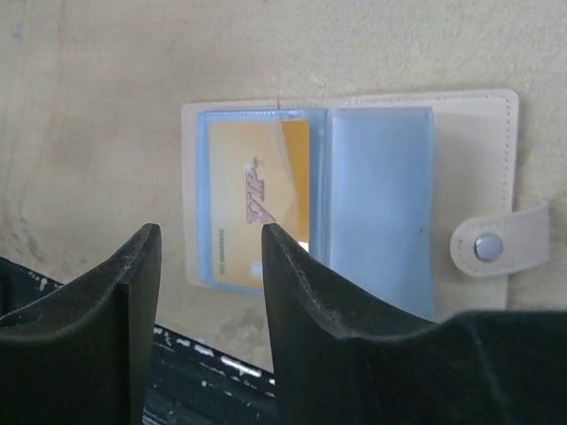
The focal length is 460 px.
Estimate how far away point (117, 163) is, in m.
0.293
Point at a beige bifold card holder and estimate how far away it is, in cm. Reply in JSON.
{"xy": [376, 173], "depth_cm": 20.0}
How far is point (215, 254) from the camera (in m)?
0.247
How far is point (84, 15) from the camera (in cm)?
29.3
